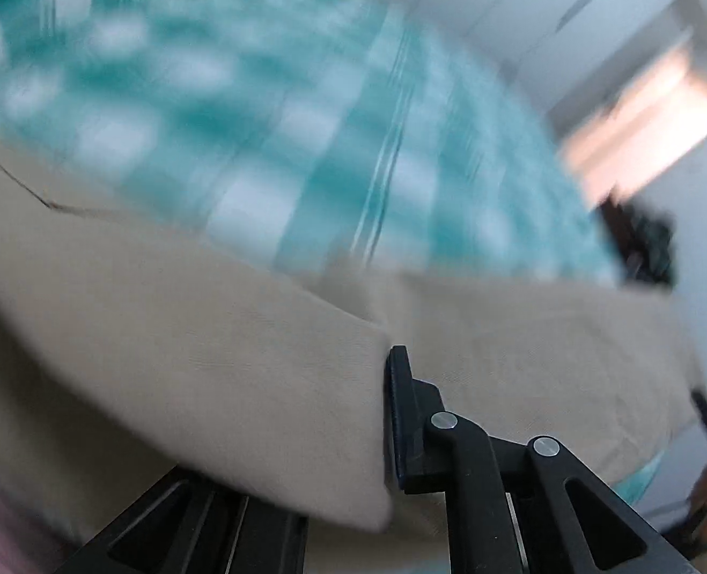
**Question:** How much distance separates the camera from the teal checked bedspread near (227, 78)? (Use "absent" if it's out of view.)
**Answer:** around 37.0 cm

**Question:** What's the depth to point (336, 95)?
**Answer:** around 47.9 cm

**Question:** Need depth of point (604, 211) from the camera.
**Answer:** around 162.5 cm

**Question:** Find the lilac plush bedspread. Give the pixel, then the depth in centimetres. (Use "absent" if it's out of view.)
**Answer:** absent

